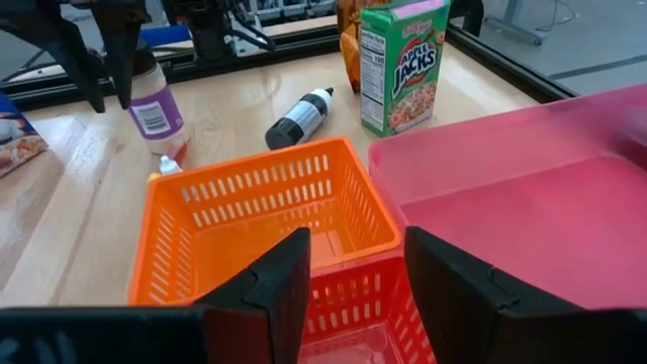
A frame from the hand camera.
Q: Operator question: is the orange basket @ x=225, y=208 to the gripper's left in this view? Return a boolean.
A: True
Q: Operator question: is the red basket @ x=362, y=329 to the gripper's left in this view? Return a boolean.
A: False
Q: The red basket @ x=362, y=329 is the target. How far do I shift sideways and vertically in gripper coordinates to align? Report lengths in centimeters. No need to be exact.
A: Right: 1 centimeter and down: 10 centimeters.
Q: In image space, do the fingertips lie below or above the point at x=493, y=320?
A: In the image, the fingertips are above the point at x=493, y=320.
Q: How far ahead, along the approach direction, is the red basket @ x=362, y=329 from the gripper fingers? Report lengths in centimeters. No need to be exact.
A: 6 centimeters.
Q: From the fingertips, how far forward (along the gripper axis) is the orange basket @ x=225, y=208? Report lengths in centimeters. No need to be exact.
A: 15 centimeters.
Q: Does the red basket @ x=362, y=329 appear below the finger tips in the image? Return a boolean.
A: True.
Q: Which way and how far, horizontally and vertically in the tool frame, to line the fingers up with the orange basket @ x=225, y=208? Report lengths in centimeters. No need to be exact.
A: Left: 9 centimeters and down: 6 centimeters.
